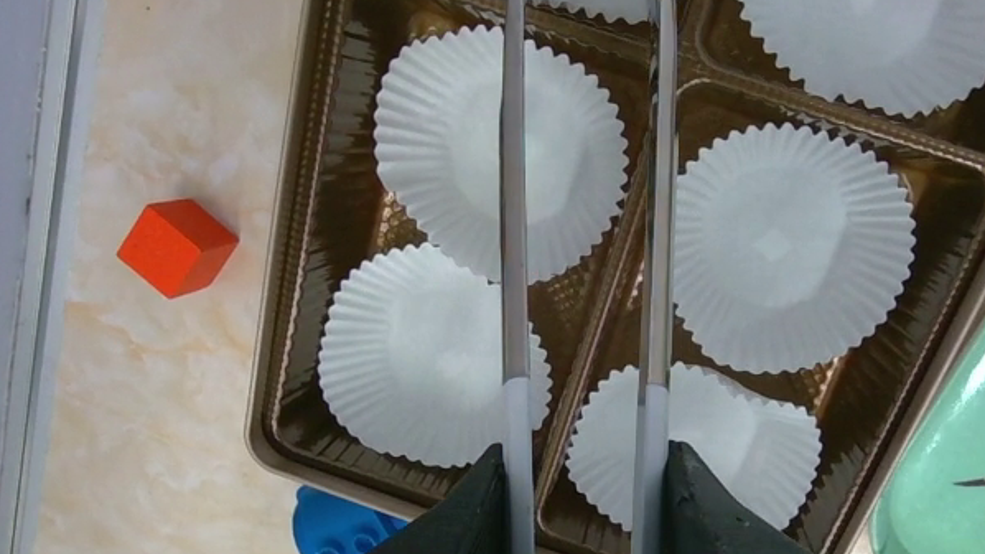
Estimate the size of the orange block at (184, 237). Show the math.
Real size ≈ 3.3 cm
Edges: (149, 281), (205, 212)
Size in the image = √((205 − 149)² + (281 − 212)²) = 89 px
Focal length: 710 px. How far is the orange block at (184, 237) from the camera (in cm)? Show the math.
Distance = focal length × real size ÷ size in the image = 710 × 3.3 ÷ 89 = 26.3 cm
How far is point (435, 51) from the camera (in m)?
0.23
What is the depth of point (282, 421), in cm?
24.4
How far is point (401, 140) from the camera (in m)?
0.24
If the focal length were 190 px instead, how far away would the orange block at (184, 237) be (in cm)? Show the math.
Distance = focal length × real size ÷ size in the image = 190 × 3.3 ÷ 89 = 7.0 cm
